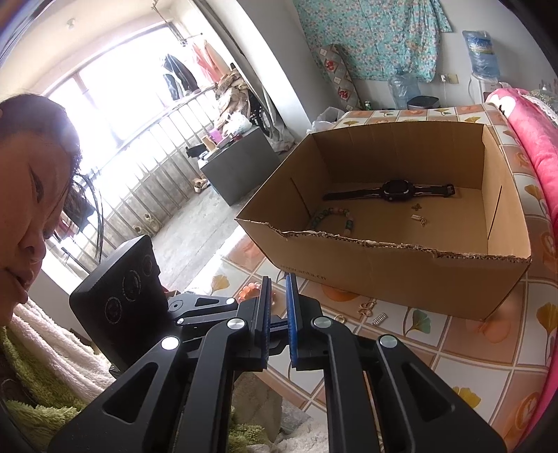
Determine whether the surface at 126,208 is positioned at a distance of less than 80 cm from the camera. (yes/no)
No.
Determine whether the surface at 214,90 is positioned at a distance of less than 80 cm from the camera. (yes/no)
No.
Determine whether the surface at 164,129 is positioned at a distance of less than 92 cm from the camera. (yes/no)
No.
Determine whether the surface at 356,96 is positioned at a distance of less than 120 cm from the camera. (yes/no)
No.
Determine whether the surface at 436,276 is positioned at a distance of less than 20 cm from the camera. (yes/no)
Yes.
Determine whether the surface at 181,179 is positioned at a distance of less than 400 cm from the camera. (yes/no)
Yes.
